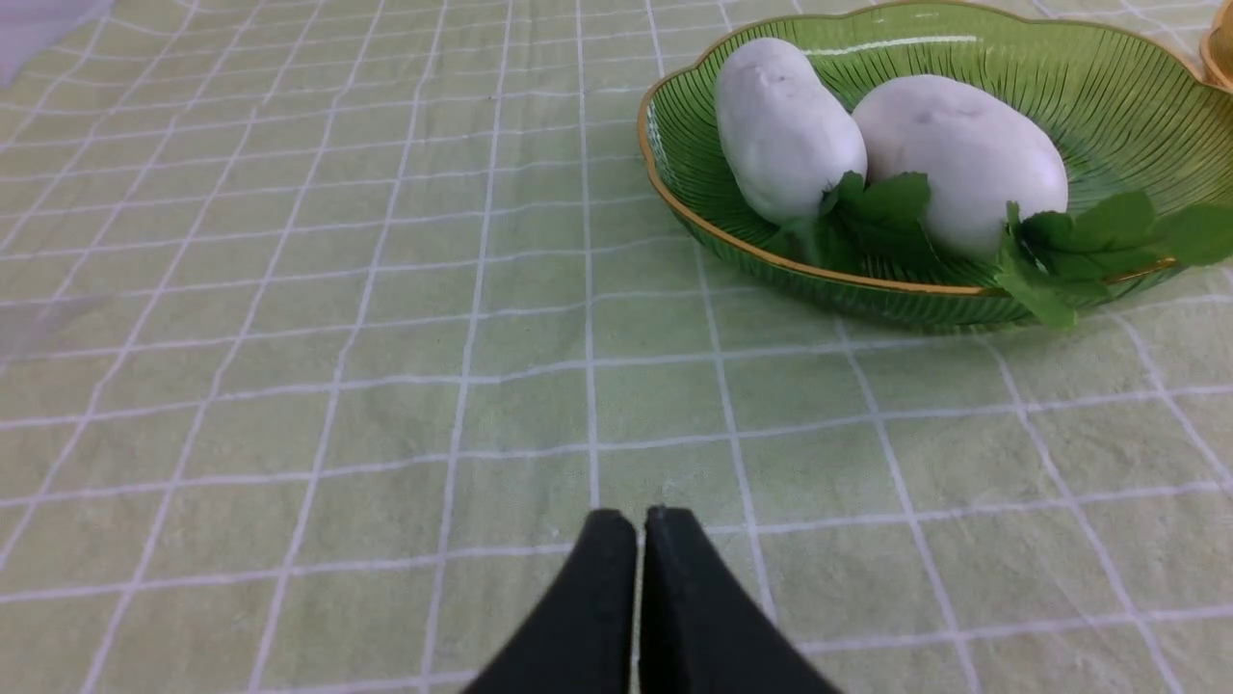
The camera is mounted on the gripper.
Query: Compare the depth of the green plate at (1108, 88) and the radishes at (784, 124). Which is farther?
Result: The green plate is further.
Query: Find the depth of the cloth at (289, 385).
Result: 32.7 cm, roughly.
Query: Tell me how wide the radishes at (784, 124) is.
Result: Best guess: 4.9 cm.
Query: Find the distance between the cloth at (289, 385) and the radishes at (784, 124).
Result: Roughly 21.4 cm in a straight line.
